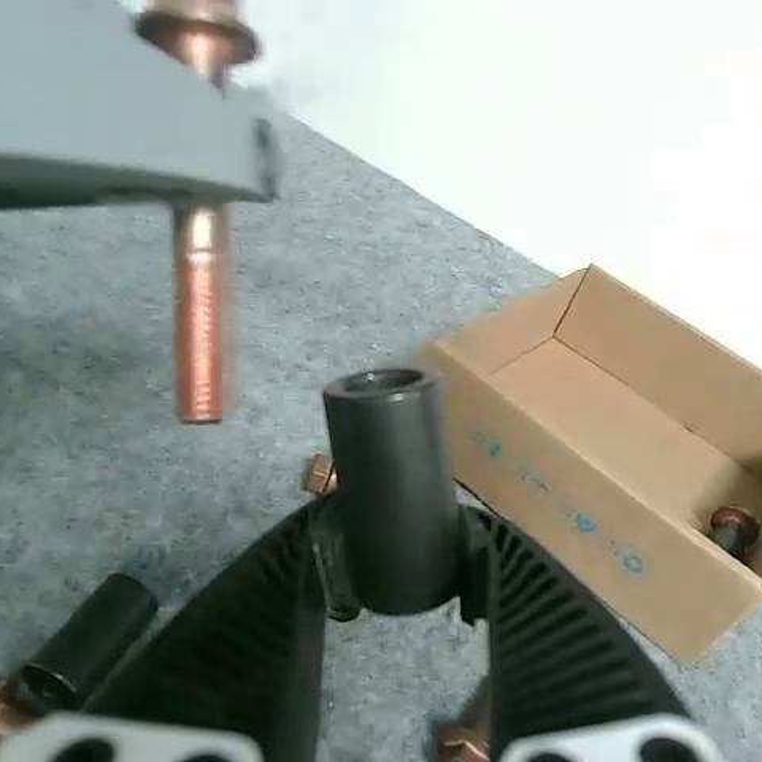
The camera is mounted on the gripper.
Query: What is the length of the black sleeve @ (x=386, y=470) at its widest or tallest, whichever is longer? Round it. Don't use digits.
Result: Four centimetres.
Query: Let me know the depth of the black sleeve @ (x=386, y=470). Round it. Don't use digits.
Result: Ten centimetres.
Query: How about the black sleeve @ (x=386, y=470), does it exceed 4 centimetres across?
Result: Nope.
